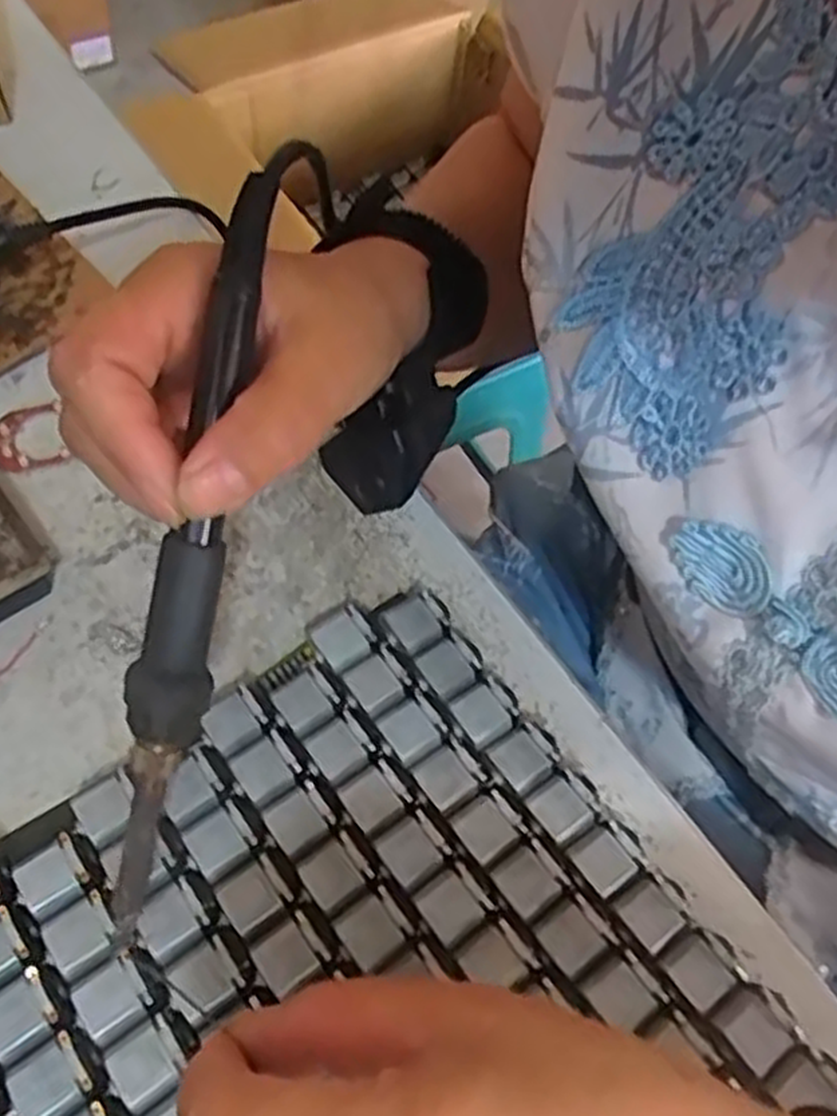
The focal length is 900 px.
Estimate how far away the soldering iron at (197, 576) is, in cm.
23.5
